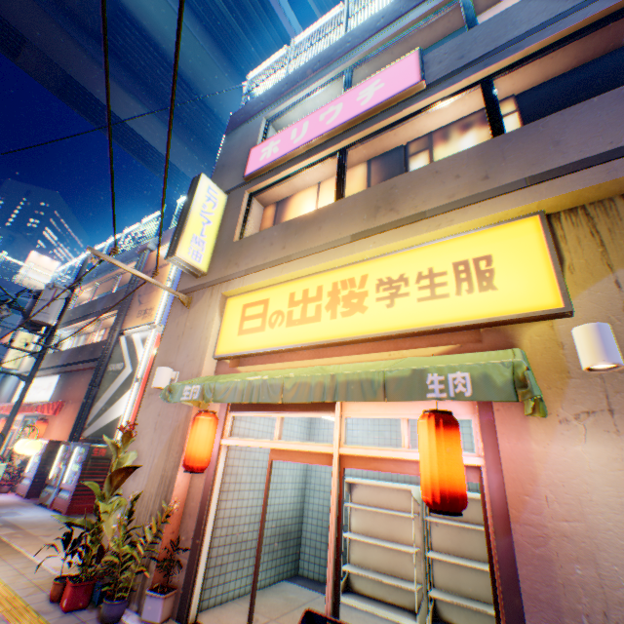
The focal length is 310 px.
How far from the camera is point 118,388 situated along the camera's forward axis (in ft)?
41.2

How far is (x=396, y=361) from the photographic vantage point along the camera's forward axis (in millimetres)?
4008

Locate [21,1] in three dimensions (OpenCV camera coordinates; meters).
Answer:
(-16.47, -17.64, 17.72)

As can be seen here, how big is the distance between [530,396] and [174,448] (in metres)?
5.58

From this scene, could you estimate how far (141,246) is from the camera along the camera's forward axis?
16.8 m

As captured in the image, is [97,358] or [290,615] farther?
[97,358]

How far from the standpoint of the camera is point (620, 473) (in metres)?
2.75

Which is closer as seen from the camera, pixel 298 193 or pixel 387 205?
pixel 387 205

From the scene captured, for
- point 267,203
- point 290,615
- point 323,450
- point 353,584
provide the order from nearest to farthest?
1. point 323,450
2. point 290,615
3. point 353,584
4. point 267,203

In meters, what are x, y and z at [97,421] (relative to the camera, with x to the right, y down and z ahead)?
(-8.49, 4.35, 12.38)

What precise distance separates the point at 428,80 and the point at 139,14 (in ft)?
69.1

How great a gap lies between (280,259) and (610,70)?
233 inches

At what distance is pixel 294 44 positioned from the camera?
10570mm

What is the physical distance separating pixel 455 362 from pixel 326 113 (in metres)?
6.43

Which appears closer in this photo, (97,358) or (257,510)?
(257,510)

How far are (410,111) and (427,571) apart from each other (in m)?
8.16

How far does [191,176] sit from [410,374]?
3054cm

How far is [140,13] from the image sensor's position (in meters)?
17.7

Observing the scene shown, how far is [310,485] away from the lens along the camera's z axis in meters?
7.48

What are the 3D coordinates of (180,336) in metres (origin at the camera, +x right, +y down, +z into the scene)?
(-2.94, 0.56, 7.00)

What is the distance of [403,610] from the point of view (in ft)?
17.5

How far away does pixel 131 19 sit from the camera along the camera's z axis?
59.1 feet

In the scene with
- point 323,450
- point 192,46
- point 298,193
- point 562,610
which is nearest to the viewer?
point 562,610
